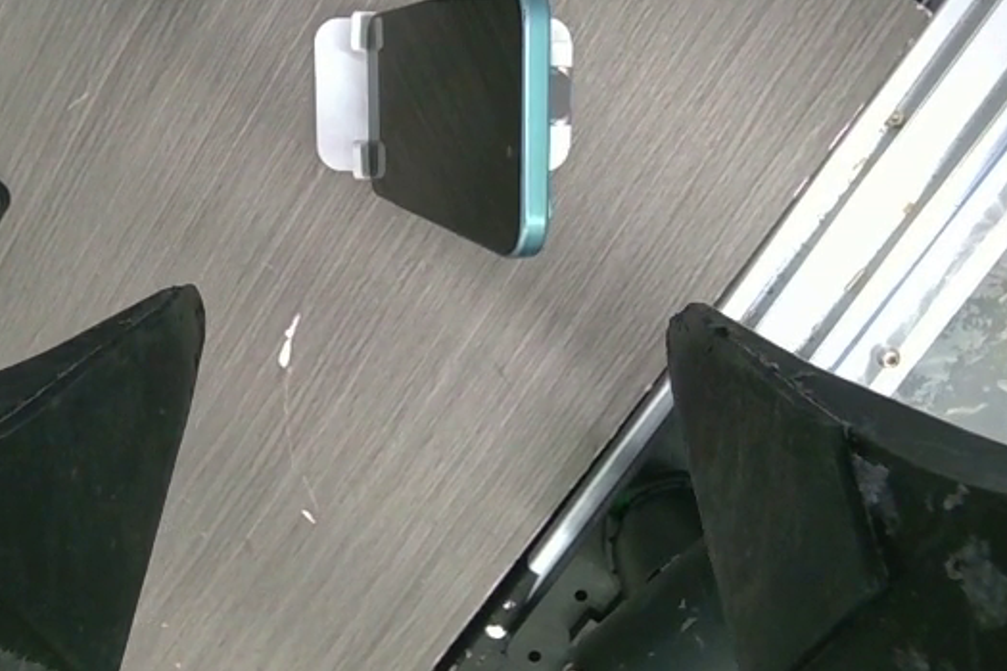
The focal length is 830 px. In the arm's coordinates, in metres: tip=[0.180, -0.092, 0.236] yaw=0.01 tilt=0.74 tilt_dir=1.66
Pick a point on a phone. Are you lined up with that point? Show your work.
Phone: at (463, 112)
Spot straight below the gripper: (459, 228)
Error right in the image ≈ 0.000 m
Error up in the image ≈ 0.033 m
Image right, in the arm's axes = (cos(yaw), sin(yaw)) = (cos(0.01), sin(0.01)) = (1.000, 0.010)
Image up, in the arm's axes = (-sin(yaw), cos(yaw)) = (-0.010, 1.000)
Move = error right * image right + error up * image up = 0.000 * (1.000, 0.010) + 0.033 * (-0.010, 1.000) = (0.000, 0.033) m
Target = tip + move = (0.180, -0.092) + (0.000, 0.033) = (0.180, -0.059) m
Distance to move = sqrt(0.000^2 + 0.033^2) = 0.033 m
Lined up (within 0.02 m)? 0.033 >= 0.02, so no
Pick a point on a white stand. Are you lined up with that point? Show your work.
White stand: at (334, 96)
Spot straight below the gripper: (459, 228)
Error right in the image ≈ -0.062 m
Error up in the image ≈ 0.037 m
Image right, in the arm's axes = (cos(yaw), sin(yaw)) = (cos(0.01), sin(0.01)) = (1.000, 0.010)
Image up, in the arm's axes = (-sin(yaw), cos(yaw)) = (-0.010, 1.000)
Move = error right * image right + error up * image up = -0.062 * (1.000, 0.010) + 0.037 * (-0.010, 1.000) = (-0.062, 0.036) m
Target = tip + move = (0.180, -0.092) + (-0.062, 0.036) = (0.118, -0.056) m
Distance to move = sqrt((-0.062)^2 + 0.036^2) = 0.072 m
Lined up (within 0.02 m)? 0.072 >= 0.02, so no
